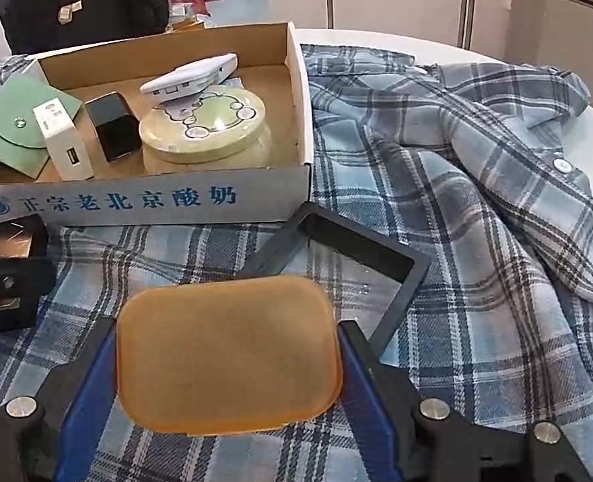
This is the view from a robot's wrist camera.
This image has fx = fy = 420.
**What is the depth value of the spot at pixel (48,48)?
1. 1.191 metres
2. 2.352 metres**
1

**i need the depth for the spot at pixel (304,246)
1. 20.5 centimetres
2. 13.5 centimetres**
1

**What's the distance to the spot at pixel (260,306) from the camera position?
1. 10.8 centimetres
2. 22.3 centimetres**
1

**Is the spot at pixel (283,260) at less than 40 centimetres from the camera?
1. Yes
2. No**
1

